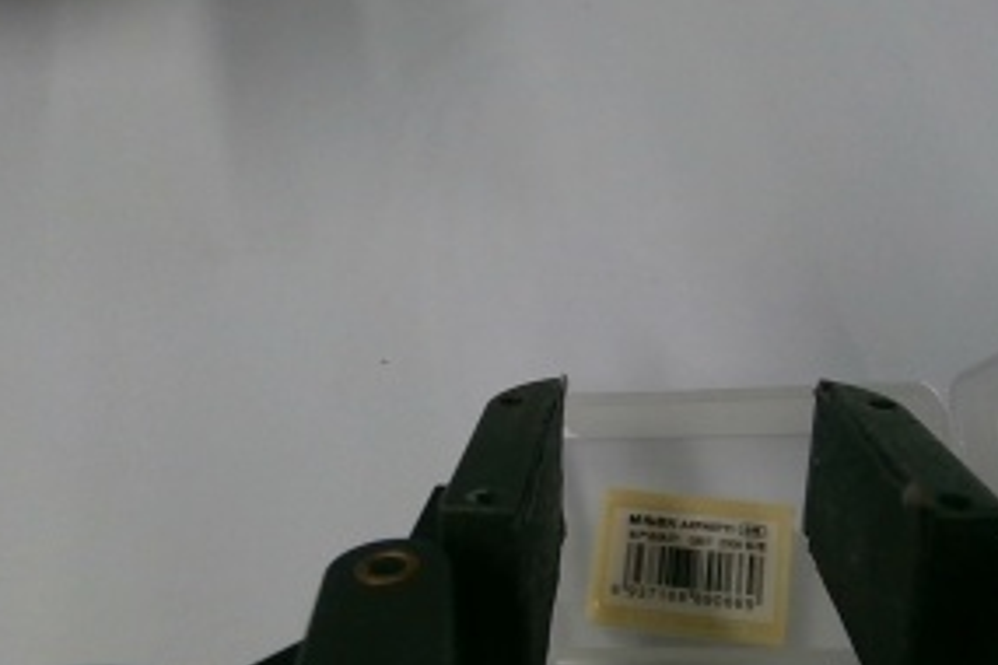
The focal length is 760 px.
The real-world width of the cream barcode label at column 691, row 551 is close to 31 millimetres.
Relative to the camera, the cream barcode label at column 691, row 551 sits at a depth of 129 millimetres.
